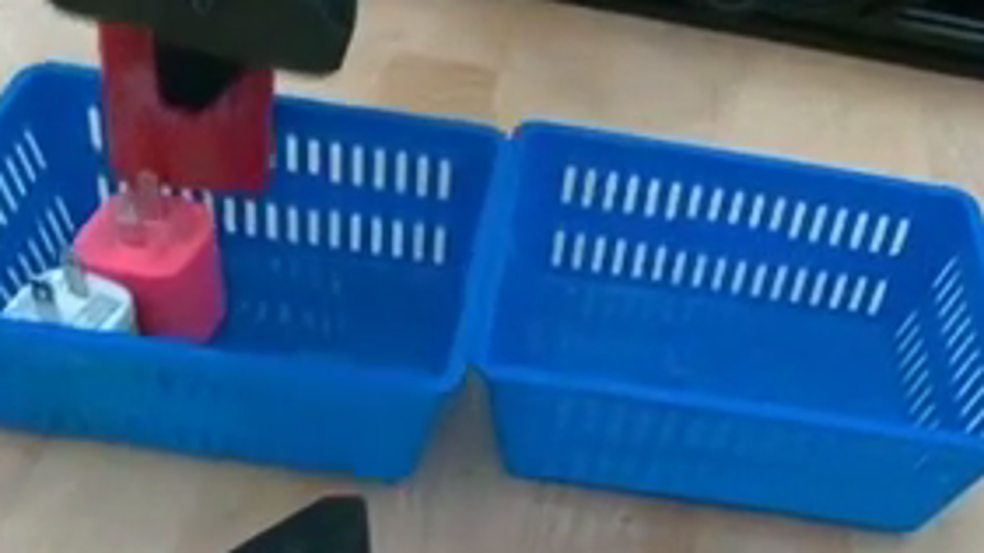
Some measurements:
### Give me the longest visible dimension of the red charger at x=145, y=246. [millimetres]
Looks like 45 millimetres.

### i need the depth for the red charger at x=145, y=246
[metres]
Estimated at 0.318 metres.

